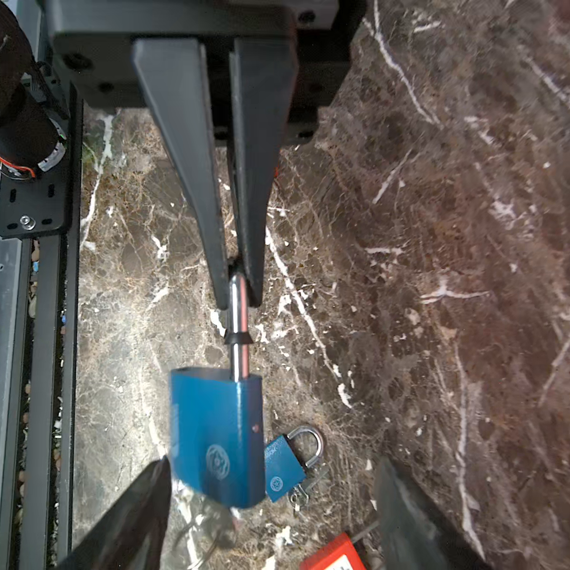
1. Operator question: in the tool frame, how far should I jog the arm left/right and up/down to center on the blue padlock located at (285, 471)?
Right: 1.5 centimetres, down: 15.7 centimetres.
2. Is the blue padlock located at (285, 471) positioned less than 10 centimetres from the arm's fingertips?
No.
